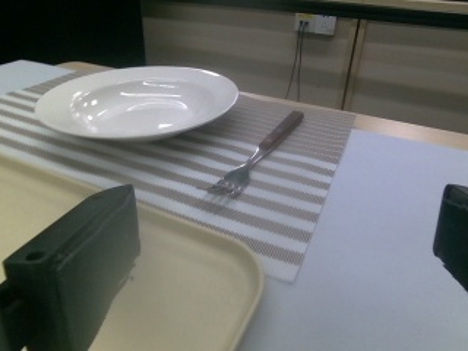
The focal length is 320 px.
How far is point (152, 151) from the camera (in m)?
0.32
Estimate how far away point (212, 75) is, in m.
0.41
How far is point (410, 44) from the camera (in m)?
1.27
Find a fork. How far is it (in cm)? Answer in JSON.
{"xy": [233, 183], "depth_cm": 27.6}
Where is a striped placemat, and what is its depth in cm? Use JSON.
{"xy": [269, 217], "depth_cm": 24.2}
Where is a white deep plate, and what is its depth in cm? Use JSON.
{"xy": [142, 104], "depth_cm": 39.7}
